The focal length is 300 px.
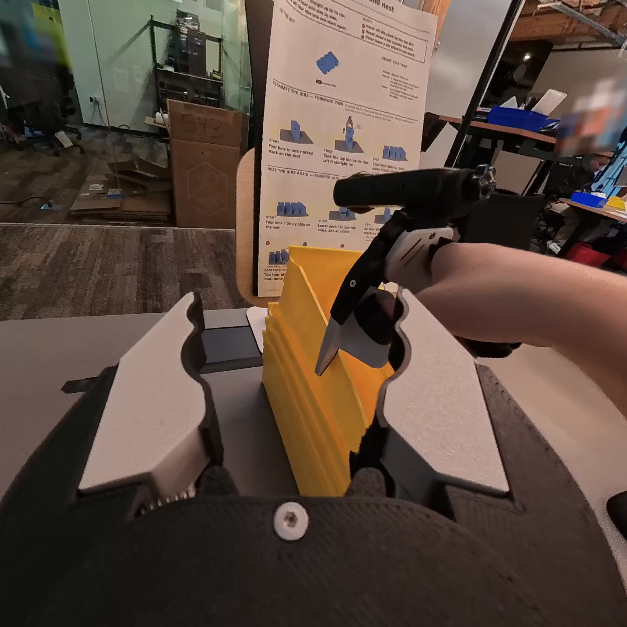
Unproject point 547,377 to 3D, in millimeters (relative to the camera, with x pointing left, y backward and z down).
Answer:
(-537, -710, 146)

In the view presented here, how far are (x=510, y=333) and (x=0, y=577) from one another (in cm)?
20.5

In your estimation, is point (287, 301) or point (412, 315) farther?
point (287, 301)

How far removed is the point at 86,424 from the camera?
68mm

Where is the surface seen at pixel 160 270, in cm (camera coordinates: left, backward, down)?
(106.8, -201.6, -30.1)

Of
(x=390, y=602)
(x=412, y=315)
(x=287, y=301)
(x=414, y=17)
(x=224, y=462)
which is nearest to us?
(x=390, y=602)

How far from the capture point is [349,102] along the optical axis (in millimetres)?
443

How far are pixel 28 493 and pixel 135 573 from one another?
0.032m

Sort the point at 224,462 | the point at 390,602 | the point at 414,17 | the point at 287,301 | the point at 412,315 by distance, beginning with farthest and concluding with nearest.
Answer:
the point at 414,17, the point at 224,462, the point at 287,301, the point at 412,315, the point at 390,602

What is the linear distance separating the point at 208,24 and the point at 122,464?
6698 mm

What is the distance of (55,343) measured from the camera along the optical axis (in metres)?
0.475

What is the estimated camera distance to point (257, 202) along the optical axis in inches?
16.67

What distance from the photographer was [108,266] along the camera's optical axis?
1.939 m

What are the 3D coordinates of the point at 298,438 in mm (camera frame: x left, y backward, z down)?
(19, -344, 145)

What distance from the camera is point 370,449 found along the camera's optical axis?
199 millimetres

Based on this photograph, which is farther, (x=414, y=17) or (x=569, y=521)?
(x=414, y=17)

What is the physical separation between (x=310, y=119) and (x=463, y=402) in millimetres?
461

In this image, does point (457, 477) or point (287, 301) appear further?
point (287, 301)

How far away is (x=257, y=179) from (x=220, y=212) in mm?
2517

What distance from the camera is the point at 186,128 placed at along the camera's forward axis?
221.8cm

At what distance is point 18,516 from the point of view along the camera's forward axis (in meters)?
0.052

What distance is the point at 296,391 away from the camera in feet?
1.138

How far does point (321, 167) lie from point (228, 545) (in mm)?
480
